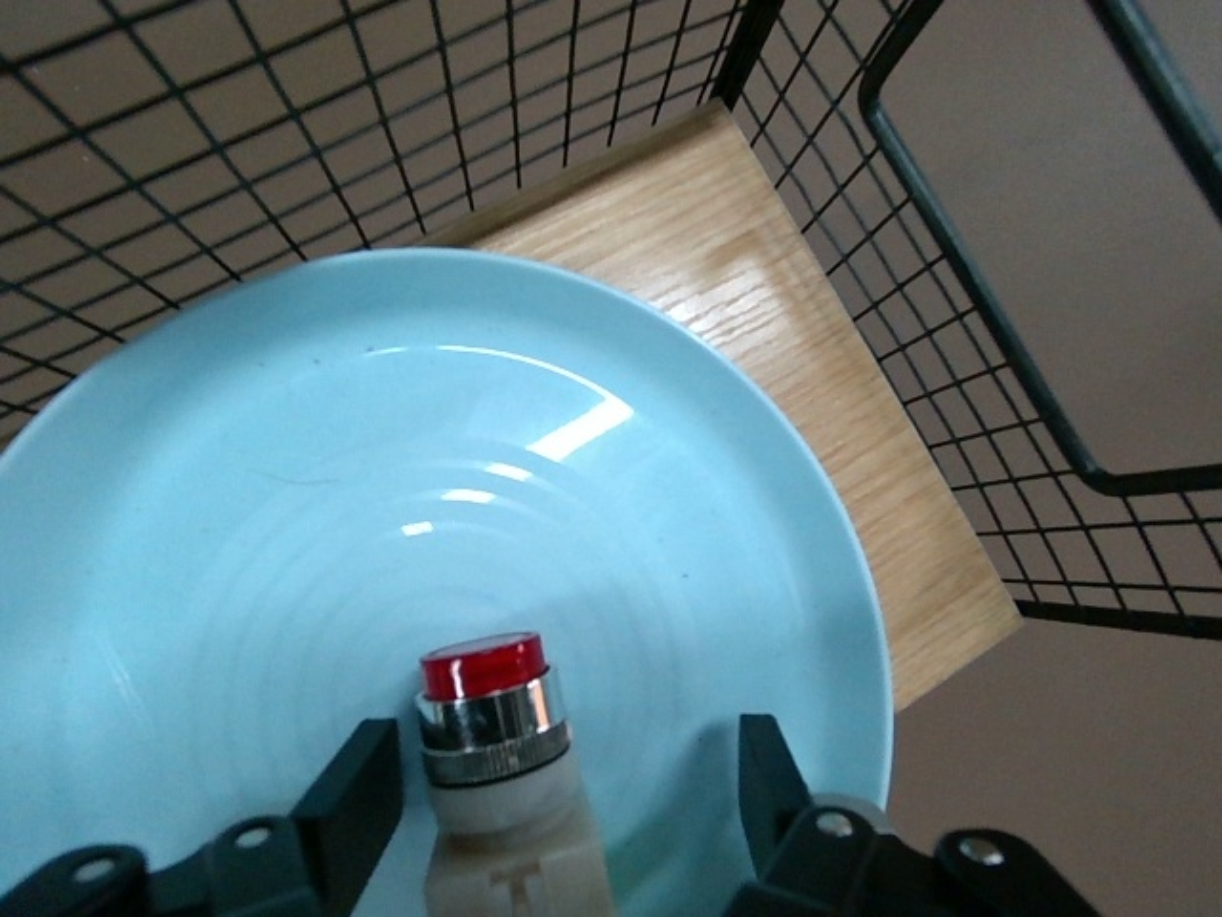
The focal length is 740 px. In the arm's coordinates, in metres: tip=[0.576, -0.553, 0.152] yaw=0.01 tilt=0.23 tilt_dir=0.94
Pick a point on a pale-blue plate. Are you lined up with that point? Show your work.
Pale-blue plate: at (382, 480)
Going straight down, the gripper lands at: (570, 746)
Error right in the image ≈ -0.038 m
Error up in the image ≈ 0.058 m
Image right, in the arm's axes = (cos(yaw), sin(yaw)) = (cos(0.01), sin(0.01)) = (1.000, 0.010)
Image up, in the arm's axes = (-sin(yaw), cos(yaw)) = (-0.010, 1.000)
Move = error right × image right + error up × image up = -0.038 × (1.000, 0.010) + 0.058 × (-0.010, 1.000) = (-0.039, 0.058) m
New position = tip + move = (0.576, -0.553) + (-0.039, 0.058) = (0.537, -0.495) m
Distance to move = √((-0.039)² + 0.058²) = 0.070 m
Lined up (within 0.02 m)? 0.070 ≥ 0.02, so no
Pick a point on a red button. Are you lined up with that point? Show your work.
Red button: at (493, 755)
Going straight down, the gripper lands at: (570, 746)
Error right in the image ≈ -0.016 m
Error up in the image ≈ 0.007 m
Image right, in the arm's axes = (cos(yaw), sin(yaw)) = (cos(0.01), sin(0.01)) = (1.000, 0.010)
Image up, in the arm's axes = (-sin(yaw), cos(yaw)) = (-0.010, 1.000)
Move = error right × image right + error up × image up = -0.016 × (1.000, 0.010) + 0.007 × (-0.010, 1.000) = (-0.016, 0.007) m
New position = tip + move = (0.576, -0.553) + (-0.016, 0.007) = (0.560, -0.546) m
Distance to move = √((-0.016)² + 0.007²) = 0.017 m
Lined up (within 0.02 m)? 0.017 < 0.02, so yes
